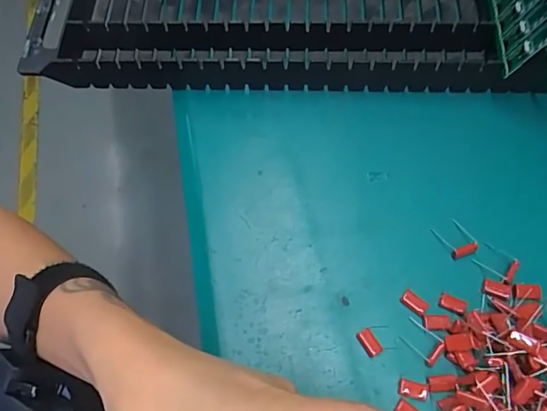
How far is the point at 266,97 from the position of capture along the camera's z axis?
35.5 centimetres

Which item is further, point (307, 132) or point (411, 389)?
point (307, 132)

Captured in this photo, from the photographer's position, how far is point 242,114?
0.348m

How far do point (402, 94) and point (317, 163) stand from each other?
90 mm

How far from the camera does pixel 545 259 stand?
0.953 ft

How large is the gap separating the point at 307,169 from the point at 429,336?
0.441ft

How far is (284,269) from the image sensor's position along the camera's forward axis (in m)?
0.299

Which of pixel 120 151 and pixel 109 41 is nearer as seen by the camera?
pixel 109 41

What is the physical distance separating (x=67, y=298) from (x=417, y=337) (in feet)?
0.684

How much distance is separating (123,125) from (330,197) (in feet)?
3.259

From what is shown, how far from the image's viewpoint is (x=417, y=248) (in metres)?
0.300

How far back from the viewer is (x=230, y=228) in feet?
1.014

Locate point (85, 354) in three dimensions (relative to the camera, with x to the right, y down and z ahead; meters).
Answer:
(-0.097, 0.077, 0.236)

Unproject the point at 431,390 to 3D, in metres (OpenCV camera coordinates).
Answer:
(0.092, 0.108, 0.267)

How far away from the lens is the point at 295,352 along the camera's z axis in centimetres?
27.9

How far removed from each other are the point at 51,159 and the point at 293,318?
3.896ft

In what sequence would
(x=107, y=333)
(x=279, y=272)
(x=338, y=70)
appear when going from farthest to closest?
1. (x=338, y=70)
2. (x=279, y=272)
3. (x=107, y=333)

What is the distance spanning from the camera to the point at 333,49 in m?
0.359

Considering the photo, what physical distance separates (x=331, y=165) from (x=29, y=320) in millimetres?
215

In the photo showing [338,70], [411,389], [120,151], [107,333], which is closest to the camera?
[107,333]

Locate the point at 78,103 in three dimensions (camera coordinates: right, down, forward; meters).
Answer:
(-0.502, -0.262, 1.181)

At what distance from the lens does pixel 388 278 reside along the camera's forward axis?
0.967 feet
